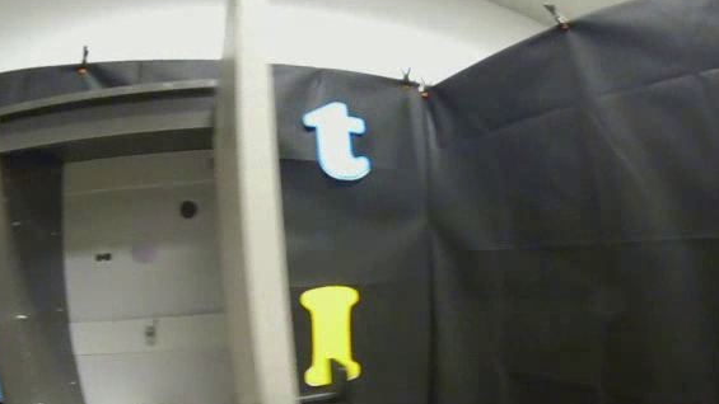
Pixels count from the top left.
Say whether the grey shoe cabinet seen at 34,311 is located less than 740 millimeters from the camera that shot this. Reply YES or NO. YES.
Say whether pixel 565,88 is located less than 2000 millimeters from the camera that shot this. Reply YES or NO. YES.
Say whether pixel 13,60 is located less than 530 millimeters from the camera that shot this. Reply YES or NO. NO.
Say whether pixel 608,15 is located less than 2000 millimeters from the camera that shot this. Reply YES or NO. YES.
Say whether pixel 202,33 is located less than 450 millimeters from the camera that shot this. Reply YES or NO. NO.
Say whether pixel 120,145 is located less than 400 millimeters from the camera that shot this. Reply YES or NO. NO.
